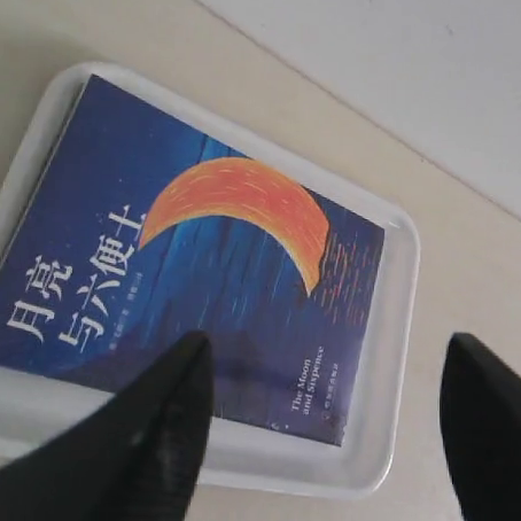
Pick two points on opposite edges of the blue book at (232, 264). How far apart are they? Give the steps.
Actual span ~ 20.8 cm
Endpoints: (25, 215), (372, 297)
Span in the image = sqrt((372 - 25)**2 + (297 - 215)**2) = 357 px
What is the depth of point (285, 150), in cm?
35.8
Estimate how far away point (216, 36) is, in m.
0.354
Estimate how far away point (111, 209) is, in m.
0.283
